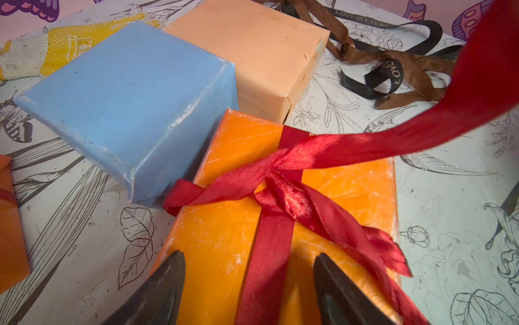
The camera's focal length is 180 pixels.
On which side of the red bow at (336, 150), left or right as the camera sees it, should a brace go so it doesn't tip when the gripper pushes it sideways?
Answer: Right
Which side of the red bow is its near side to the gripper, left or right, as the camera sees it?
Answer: Left
